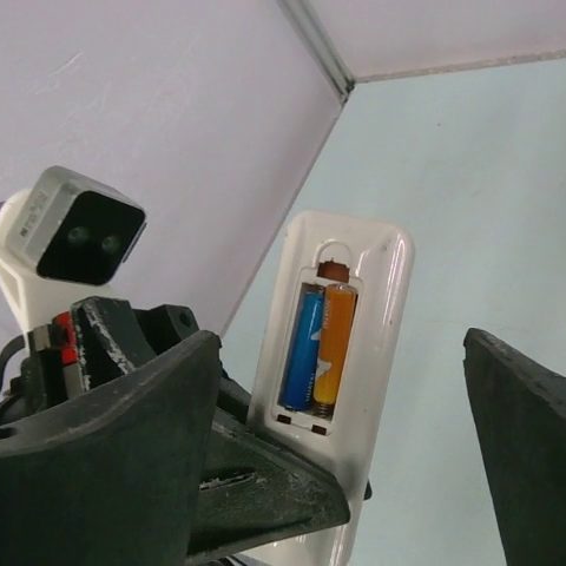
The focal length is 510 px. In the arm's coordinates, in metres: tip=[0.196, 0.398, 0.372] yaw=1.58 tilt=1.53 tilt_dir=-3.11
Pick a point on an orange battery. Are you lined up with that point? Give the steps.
Orange battery: at (341, 294)
Going straight down, the gripper lands at: (394, 387)
Gap right in the picture ≈ -0.008 m
Gap up in the picture ≈ 0.028 m
Picture right, in the arm's axes = (cos(yaw), sin(yaw)) = (cos(1.58), sin(1.58)) = (-0.009, 1.000)
Picture up, in the arm's axes = (-sin(yaw), cos(yaw)) = (-1.000, -0.009)
Move = gap right × picture right + gap up × picture up = -0.008 × (-0.009, 1.000) + 0.028 × (-1.000, -0.009) = (-0.028, -0.008) m
Target = tip + move = (0.196, 0.398) + (-0.028, -0.008) = (0.168, 0.390) m
Length of the move = √((-0.028)² + (-0.008)²) = 0.029 m
Lined up (within 0.02 m)? 0.029 ≥ 0.02, so no
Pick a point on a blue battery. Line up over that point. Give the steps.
Blue battery: at (303, 360)
Going straight down, the gripper lands at: (394, 387)
Gap right in the picture ≈ -0.026 m
Gap up in the picture ≈ 0.010 m
Picture right, in the arm's axes = (cos(yaw), sin(yaw)) = (cos(1.58), sin(1.58)) = (-0.009, 1.000)
Picture up, in the arm's axes = (-sin(yaw), cos(yaw)) = (-1.000, -0.009)
Move = gap right × picture right + gap up × picture up = -0.026 × (-0.009, 1.000) + 0.010 × (-1.000, -0.009) = (-0.010, -0.026) m
Target = tip + move = (0.196, 0.398) + (-0.010, -0.026) = (0.186, 0.372) m
Length of the move = √((-0.010)² + (-0.026)²) = 0.028 m
Lined up already (within 0.02 m)? 0.028 ≥ 0.02, so no
